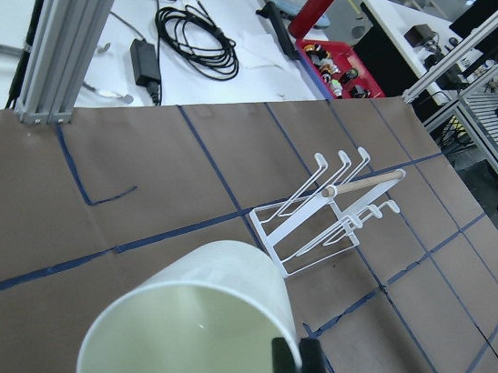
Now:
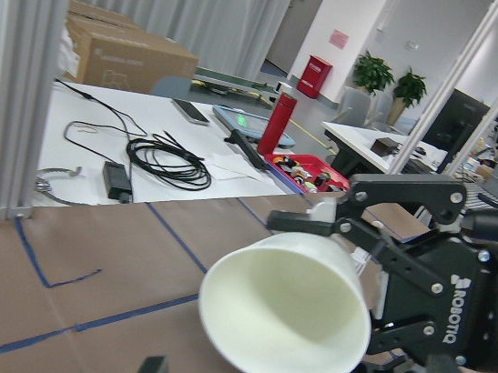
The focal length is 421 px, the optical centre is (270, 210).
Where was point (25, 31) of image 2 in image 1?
out of view
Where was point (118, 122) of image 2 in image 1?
out of view
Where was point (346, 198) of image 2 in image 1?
moved
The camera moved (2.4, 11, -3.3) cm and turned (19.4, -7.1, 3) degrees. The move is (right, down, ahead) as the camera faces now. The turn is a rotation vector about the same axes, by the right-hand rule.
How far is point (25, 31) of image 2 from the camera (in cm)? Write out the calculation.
In image 1: out of view, so can't triangulate
Estimated depth ≈ 46.1 cm
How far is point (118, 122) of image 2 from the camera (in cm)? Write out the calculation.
In image 1: out of view, so can't triangulate
Estimated depth ≈ 115.0 cm
